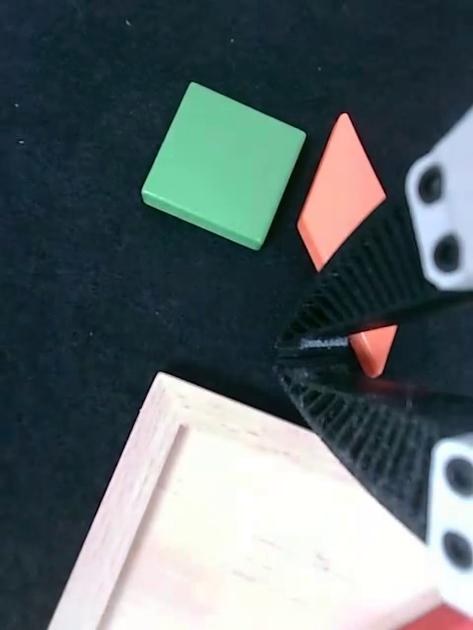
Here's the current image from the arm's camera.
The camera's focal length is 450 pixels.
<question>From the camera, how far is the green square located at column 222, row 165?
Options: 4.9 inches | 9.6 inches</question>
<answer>4.9 inches</answer>
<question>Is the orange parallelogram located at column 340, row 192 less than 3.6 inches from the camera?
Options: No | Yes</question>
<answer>No</answer>
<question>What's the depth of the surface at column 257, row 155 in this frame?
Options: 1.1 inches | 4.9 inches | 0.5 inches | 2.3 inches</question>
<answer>4.9 inches</answer>
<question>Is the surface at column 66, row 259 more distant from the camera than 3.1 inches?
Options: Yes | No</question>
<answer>Yes</answer>
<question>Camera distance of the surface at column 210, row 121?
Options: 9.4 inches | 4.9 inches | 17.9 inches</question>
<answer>4.9 inches</answer>
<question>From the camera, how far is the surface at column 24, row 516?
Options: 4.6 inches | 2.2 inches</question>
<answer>4.6 inches</answer>
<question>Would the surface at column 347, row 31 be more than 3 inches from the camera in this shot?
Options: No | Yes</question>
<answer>Yes</answer>
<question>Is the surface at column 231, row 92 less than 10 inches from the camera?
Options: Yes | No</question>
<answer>Yes</answer>
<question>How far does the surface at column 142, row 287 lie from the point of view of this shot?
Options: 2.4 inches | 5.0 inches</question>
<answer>5.0 inches</answer>
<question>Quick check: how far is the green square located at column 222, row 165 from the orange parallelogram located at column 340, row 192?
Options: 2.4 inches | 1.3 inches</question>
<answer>1.3 inches</answer>
